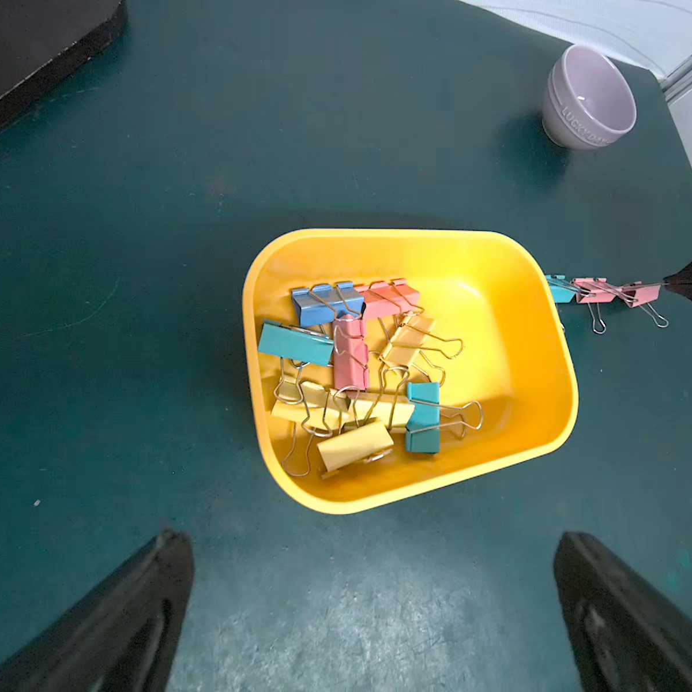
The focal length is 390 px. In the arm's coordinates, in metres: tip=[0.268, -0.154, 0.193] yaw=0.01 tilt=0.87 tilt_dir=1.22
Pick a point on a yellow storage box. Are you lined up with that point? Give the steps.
Yellow storage box: at (564, 384)
Where the gripper would land if it went straight down: (269, 506)
Gap right in the image ≈ 0.213 m
Gap up in the image ≈ 0.081 m
Image right, in the arm's axes = (cos(yaw), sin(yaw)) = (cos(0.01), sin(0.01)) = (1.000, 0.010)
Image up, in the arm's axes = (-sin(yaw), cos(yaw)) = (-0.010, 1.000)
Move = gap right * image right + gap up * image up = 0.213 * (1.000, 0.010) + 0.081 * (-0.010, 1.000) = (0.212, 0.083) m
New position = tip + move = (0.268, -0.154) + (0.212, 0.083) = (0.480, -0.071) m
Length of the move = sqrt(0.212^2 + 0.083^2) = 0.228 m
Lined up (within 0.02 m)? 0.228 >= 0.02, so no
